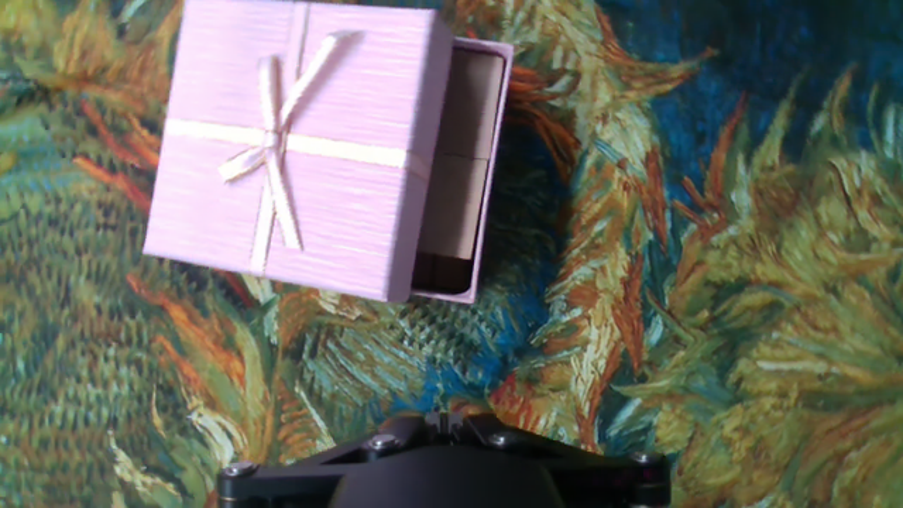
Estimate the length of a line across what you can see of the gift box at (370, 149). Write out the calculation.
Real size ≈ 18.5 cm
Edges: (167, 118), (491, 168)
Size in pixels = sqrt((491 - 167)^2 + (168 - 118)^2) = 328 px
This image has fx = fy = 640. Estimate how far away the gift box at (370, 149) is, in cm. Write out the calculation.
Depth = focal length * real size / size in pixels = 640 * 18.5 / 328 = 36.1 cm
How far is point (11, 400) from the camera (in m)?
0.432
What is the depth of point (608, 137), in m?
0.428
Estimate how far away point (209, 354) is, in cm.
42.9
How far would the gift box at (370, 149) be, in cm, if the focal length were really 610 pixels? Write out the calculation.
Depth = focal length * real size / size in pixels = 610 * 18.5 / 328 = 34.4 cm
